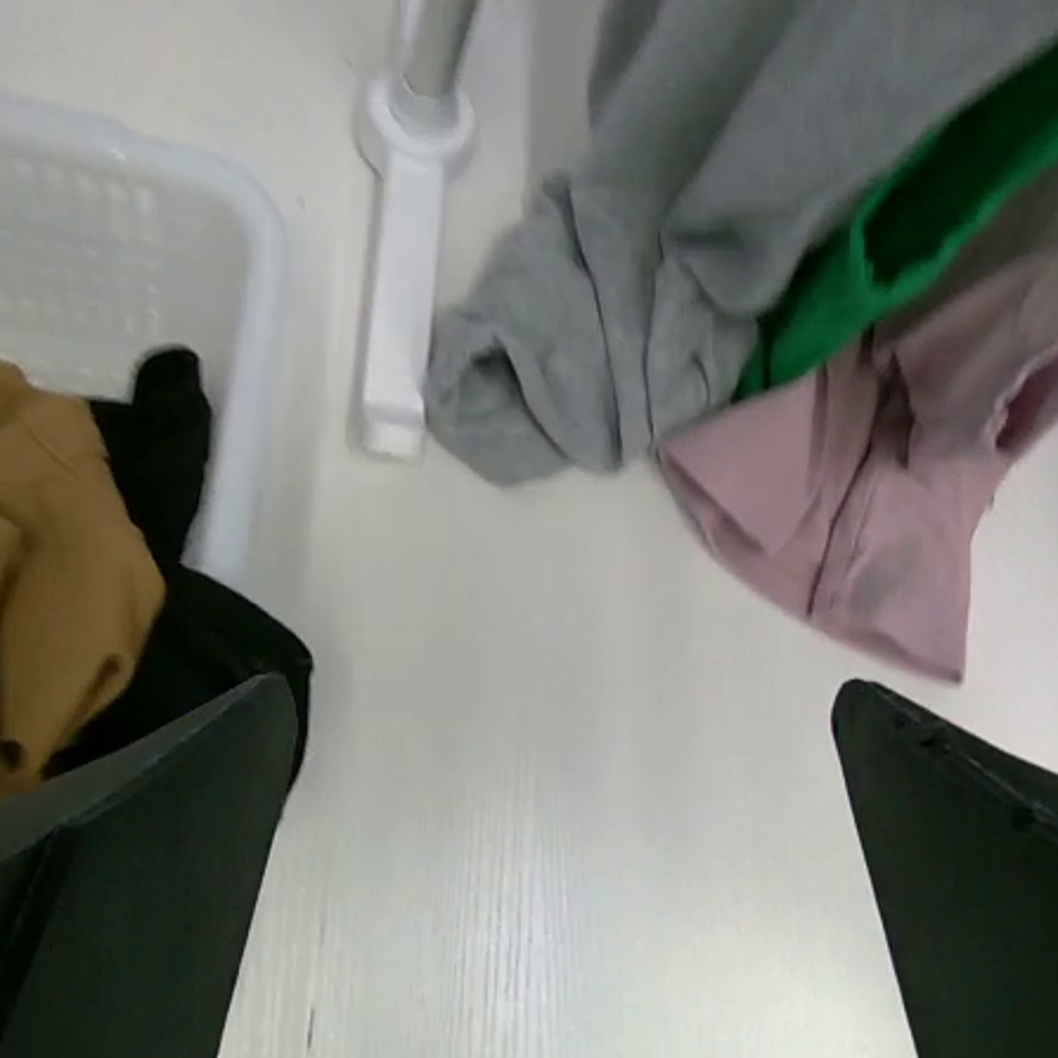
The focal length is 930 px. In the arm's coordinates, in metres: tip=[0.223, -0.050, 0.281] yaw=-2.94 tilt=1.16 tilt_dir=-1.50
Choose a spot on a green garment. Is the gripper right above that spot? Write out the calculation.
Green garment: pixel (914, 221)
Going straight down, the gripper lands at: (385, 781)
Offset right in the picture ~ 0.161 m
Offset up in the picture ~ 0.200 m
Picture right, in the arm's axes = (cos(yaw), sin(yaw)) = (cos(-2.94), sin(-2.94)) = (-0.980, -0.200)
Picture up, in the arm's axes = (-sin(yaw), cos(yaw)) = (0.200, -0.980)
Move = offset right * picture right + offset up * picture up = 0.161 * (-0.980, -0.200) + 0.200 * (0.200, -0.980) = (-0.118, -0.228) m
New position = tip + move = (0.223, -0.050) + (-0.118, -0.228) = (0.105, -0.278) m
Length of the move = sqrt((-0.118)**2 + (-0.228)**2) = 0.257 m
Lined up (within 0.02 m)? 0.257 >= 0.02, so no
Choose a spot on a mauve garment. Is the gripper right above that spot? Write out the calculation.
Mauve garment: pixel (841, 488)
Going straight down, the gripper lands at: (385, 781)
Offset right in the picture ~ 0.231 m
Offset up in the picture ~ 0.161 m
Picture right, in the arm's axes = (cos(yaw), sin(yaw)) = (cos(-2.94), sin(-2.94)) = (-0.980, -0.200)
Picture up, in the arm's axes = (-sin(yaw), cos(yaw)) = (0.200, -0.980)
Move = offset right * picture right + offset up * picture up = 0.231 * (-0.980, -0.200) + 0.161 * (0.200, -0.980) = (-0.194, -0.204) m
New position = tip + move = (0.223, -0.050) + (-0.194, -0.204) = (0.029, -0.254) m
Length of the move = sqrt((-0.194)**2 + (-0.204)**2) = 0.282 m
Lined up (within 0.02 m)? 0.282 >= 0.02, so no
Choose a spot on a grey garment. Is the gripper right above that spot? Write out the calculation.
Grey garment: pixel (746, 117)
Going straight down, the gripper lands at: (385, 781)
Offset right in the picture ~ 0.118 m
Offset up in the picture ~ 0.271 m
Picture right, in the arm's axes = (cos(yaw), sin(yaw)) = (cos(-2.94), sin(-2.94)) = (-0.980, -0.200)
Picture up, in the arm's axes = (-sin(yaw), cos(yaw)) = (0.200, -0.980)
Move = offset right * picture right + offset up * picture up = 0.118 * (-0.980, -0.200) + 0.271 * (0.200, -0.980) = (-0.061, -0.289) m
New position = tip + move = (0.223, -0.050) + (-0.061, -0.289) = (0.162, -0.339) m
Length of the move = sqrt((-0.061)**2 + (-0.289)**2) = 0.295 m
Lined up (within 0.02 m)? 0.295 >= 0.02, so no
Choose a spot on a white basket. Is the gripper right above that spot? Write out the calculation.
White basket: pixel (55, 240)
Going straight down, the gripper lands at: (385, 781)
Offset right in the picture ~ -0.150 m
Offset up in the picture ~ 0.202 m
Picture right, in the arm's axes = (cos(yaw), sin(yaw)) = (cos(-2.94), sin(-2.94)) = (-0.980, -0.200)
Picture up, in the arm's axes = (-sin(yaw), cos(yaw)) = (0.200, -0.980)
Move = offset right * picture right + offset up * picture up = -0.150 * (-0.980, -0.200) + 0.202 * (0.200, -0.980) = (0.187, -0.168) m
New position = tip + move = (0.223, -0.050) + (0.187, -0.168) = (0.410, -0.218) m
Length of the move = sqrt(0.187**2 + (-0.168)**2) = 0.251 m
Lined up (within 0.02 m)? 0.251 >= 0.02, so no
